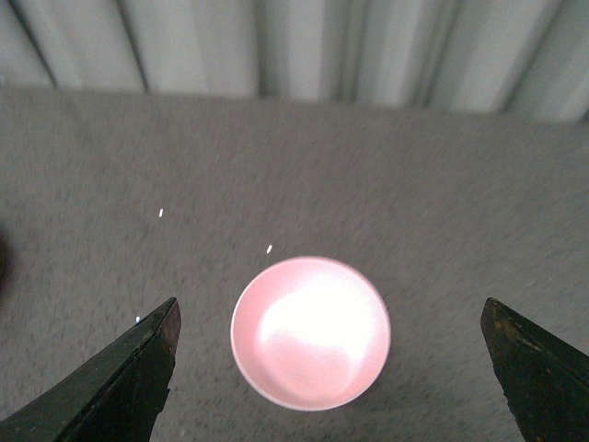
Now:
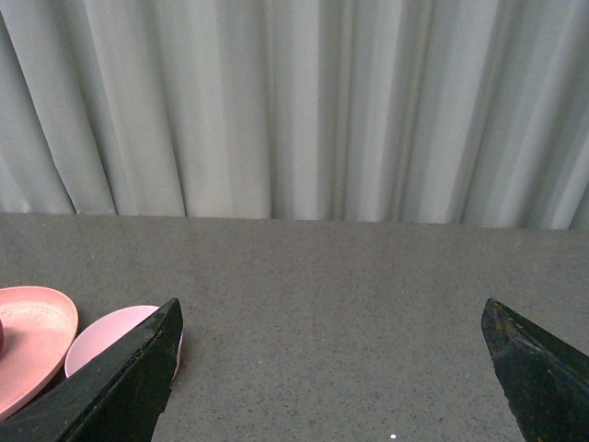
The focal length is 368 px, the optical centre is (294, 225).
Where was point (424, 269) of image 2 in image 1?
[456, 180]
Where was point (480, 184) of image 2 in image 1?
[549, 58]
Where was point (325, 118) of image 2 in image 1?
out of view
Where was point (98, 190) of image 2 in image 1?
[18, 49]
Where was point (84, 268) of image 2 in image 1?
[9, 165]
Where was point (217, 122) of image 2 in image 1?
out of view
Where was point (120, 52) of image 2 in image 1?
out of view
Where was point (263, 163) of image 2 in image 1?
[246, 15]
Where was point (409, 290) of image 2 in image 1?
[433, 211]
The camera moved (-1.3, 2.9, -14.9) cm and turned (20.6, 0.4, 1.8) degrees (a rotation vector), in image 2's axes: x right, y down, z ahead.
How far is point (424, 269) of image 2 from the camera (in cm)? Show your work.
Same point in image 1: (456, 180)
Lens distortion: small
Without the rotation = (456, 180) rotated by (-20.6, -0.4, -1.8) degrees = (457, 309)
Parallax in y = 309 - 269 = 40 px
Pixels from centre = 309 - 225 = 84 px
Depth = (focal length × move down - pixels from centre × move ahead) / parallax = (368 × 2.9 - 84 × (-14.9)) / 40 = (1067.2 - (-1251.6)) / 40 = 2318.8 / 40 = 58.0 cm
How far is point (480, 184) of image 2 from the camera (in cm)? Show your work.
Same point in image 1: (549, 58)
Lens distortion: small
Without the rotation = (549, 58) rotated by (-20.6, -0.4, -1.8) degrees = (520, 194)
Parallax in x = 520 - 480 = 40 px
Pixels from centre = 520 - 294 = 226 px
Depth = (focal length × move right - pixels from centre × move ahead) / parallax = (368 × (-1.3) - 226 × (-14.9)) / 40 = (-478.4 - (-3367.4)) / 40 = 2889 / 40 = 72.2 cm
